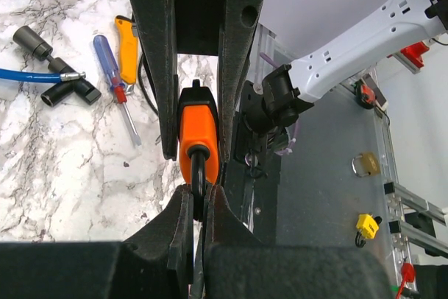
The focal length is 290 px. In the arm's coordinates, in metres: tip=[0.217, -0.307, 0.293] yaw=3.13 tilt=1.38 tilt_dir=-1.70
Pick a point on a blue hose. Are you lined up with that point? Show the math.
Blue hose: at (41, 78)
Going straight down, the gripper lands at: (97, 257)
Error right in the picture ≈ -0.116 m
Error up in the picture ≈ 0.211 m
Picture right, in the arm's axes = (cos(yaw), sin(yaw)) = (cos(3.13), sin(3.13)) = (-1.000, 0.012)
Picture up, in the arm's axes = (-sin(yaw), cos(yaw)) = (-0.012, -1.000)
Move = error right * picture right + error up * picture up = -0.116 * (-1.000, 0.012) + 0.211 * (-0.012, -1.000) = (0.113, -0.212) m
Goal = tip + move = (0.217, -0.307) + (0.113, -0.212) = (0.330, -0.519) m
Length of the move = sqrt(0.113^2 + (-0.212)^2) = 0.240 m
Lined up (within 0.02 m)? 0.240 >= 0.02, so no
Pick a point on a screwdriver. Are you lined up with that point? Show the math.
Screwdriver: at (100, 42)
Going straight down, the gripper lands at: (97, 257)
Error right in the picture ≈ -0.059 m
Error up in the picture ≈ 0.316 m
Picture right, in the arm's axes = (cos(yaw), sin(yaw)) = (cos(3.13), sin(3.13)) = (-1.000, 0.012)
Picture up, in the arm's axes = (-sin(yaw), cos(yaw)) = (-0.012, -1.000)
Move = error right * picture right + error up * picture up = -0.059 * (-1.000, 0.012) + 0.316 * (-0.012, -1.000) = (0.055, -0.317) m
Goal = tip + move = (0.217, -0.307) + (0.055, -0.317) = (0.272, -0.624) m
Length of the move = sqrt(0.055^2 + (-0.317)^2) = 0.322 m
Lined up (within 0.02 m)? 0.322 >= 0.02, so no
